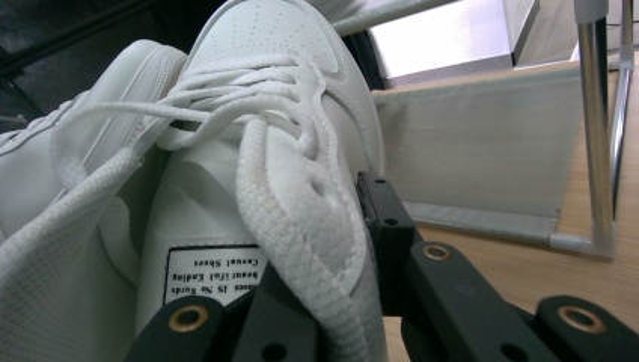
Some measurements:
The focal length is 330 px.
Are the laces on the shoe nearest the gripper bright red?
No, the laces are white.

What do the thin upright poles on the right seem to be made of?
Shiny metal

Say the depth of the uprights at 596,119. In inches, please. No need to be exact.
Roughly 7 inches.

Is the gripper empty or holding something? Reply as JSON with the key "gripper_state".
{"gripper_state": "holding something"}

